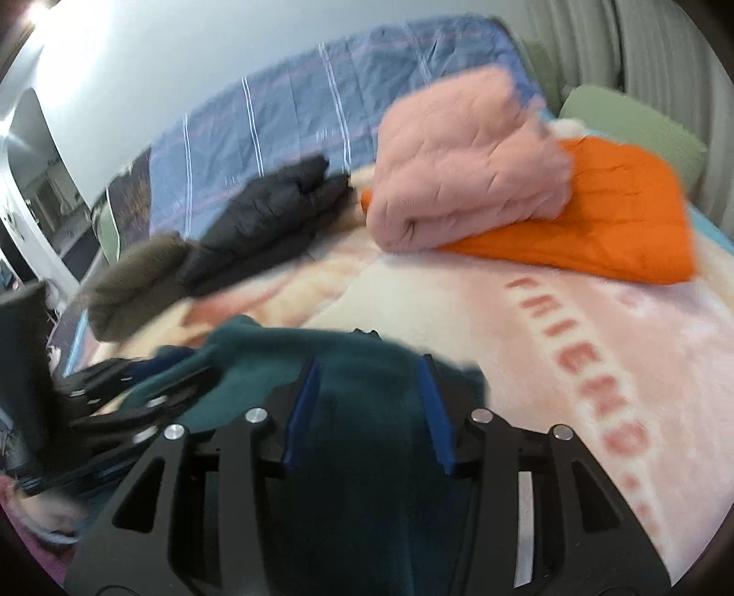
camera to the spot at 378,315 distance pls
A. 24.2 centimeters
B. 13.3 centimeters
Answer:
A
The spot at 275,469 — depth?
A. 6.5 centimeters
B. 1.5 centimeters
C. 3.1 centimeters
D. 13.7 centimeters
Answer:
A
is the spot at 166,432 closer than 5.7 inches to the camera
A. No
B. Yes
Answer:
B
